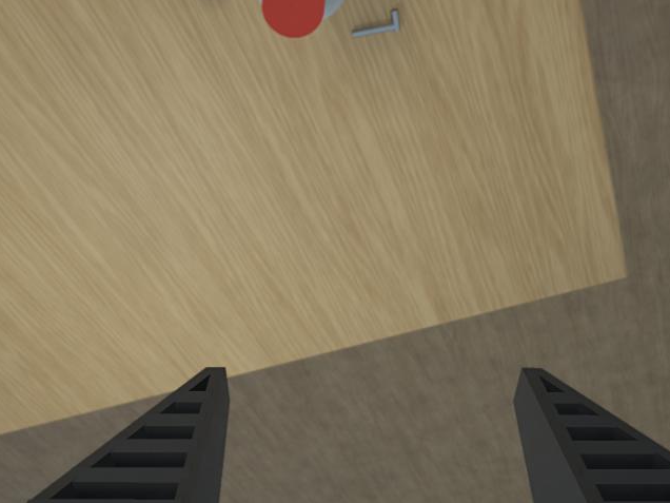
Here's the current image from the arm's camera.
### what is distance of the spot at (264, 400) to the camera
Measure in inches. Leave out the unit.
82.5

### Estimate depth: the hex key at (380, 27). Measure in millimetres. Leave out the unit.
472

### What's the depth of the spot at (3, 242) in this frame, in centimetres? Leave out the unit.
61.8

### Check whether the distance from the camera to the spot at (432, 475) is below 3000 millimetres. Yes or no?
yes

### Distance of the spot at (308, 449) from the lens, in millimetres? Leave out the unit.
2264

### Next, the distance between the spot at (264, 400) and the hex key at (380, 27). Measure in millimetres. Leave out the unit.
1764

